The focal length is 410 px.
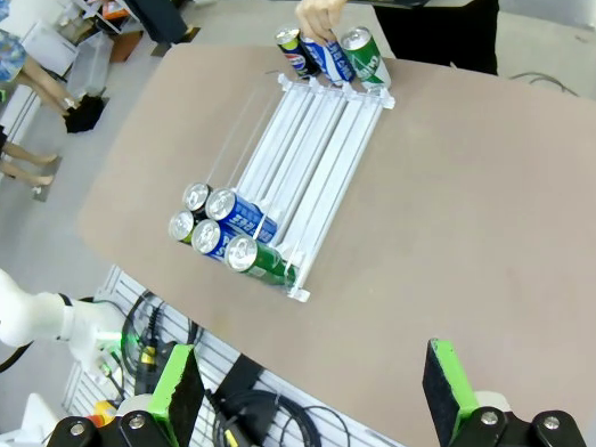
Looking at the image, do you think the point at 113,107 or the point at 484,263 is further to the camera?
the point at 113,107

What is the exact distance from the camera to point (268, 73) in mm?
857

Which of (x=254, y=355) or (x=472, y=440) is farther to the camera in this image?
(x=254, y=355)

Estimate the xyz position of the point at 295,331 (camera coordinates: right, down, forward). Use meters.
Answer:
(-0.005, 0.170, 0.642)

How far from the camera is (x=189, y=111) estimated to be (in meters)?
0.938

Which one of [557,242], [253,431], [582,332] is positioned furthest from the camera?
[253,431]

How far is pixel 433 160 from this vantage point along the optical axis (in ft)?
2.060

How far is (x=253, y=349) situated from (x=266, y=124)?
0.428 meters

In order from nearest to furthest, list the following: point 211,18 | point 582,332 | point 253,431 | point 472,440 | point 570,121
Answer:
point 472,440
point 582,332
point 570,121
point 253,431
point 211,18

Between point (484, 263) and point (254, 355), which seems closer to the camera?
point (484, 263)

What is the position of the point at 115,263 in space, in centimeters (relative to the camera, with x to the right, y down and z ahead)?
(-41.9, 9.3, 89.0)

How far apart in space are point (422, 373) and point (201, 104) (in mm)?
741

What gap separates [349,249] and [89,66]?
3048 millimetres

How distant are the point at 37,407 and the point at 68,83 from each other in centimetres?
281.0

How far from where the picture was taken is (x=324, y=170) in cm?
70.5

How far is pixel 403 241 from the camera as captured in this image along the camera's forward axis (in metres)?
0.609

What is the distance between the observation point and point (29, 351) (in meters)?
2.416

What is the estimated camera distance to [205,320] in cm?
72.5

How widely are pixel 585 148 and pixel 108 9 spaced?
3.463 meters

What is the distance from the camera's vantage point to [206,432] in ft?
2.658

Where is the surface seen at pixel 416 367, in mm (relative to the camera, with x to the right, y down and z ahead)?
(164, 203, 541)

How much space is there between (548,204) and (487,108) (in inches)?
7.51

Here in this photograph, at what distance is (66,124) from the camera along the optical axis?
2.846m
